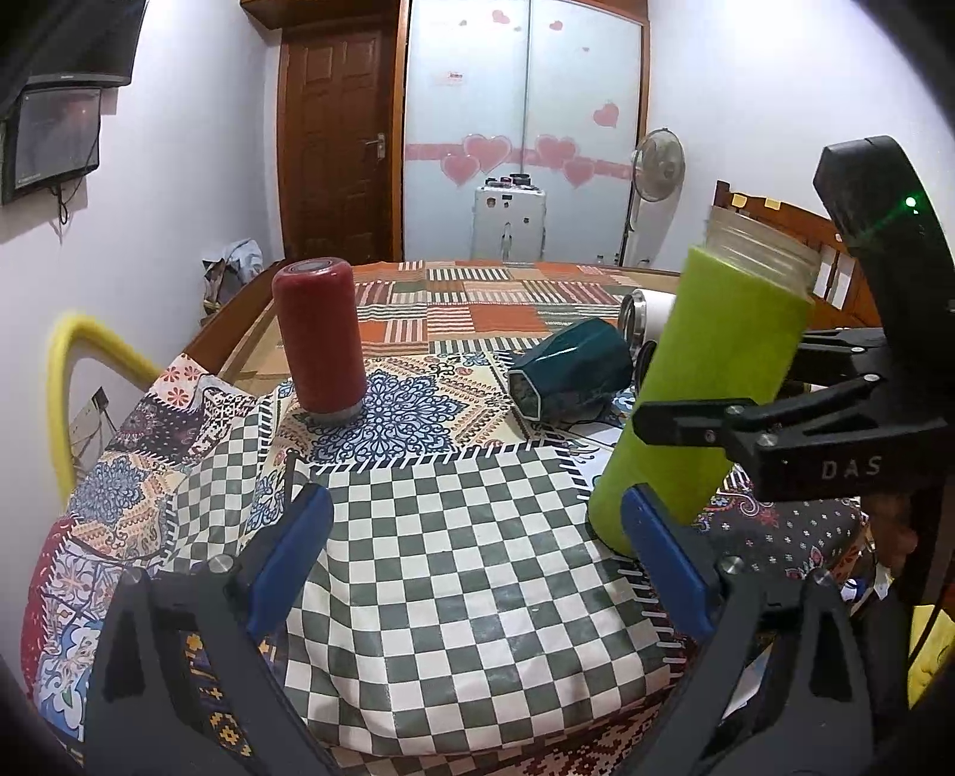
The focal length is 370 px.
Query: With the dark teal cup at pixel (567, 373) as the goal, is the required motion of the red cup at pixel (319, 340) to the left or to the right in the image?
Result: right
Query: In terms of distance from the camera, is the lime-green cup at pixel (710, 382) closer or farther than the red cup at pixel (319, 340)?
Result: closer
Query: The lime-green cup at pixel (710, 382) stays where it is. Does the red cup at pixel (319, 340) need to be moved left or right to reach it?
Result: right
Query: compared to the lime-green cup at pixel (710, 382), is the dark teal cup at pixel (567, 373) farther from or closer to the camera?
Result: farther
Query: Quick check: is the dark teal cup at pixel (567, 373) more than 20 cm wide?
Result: no
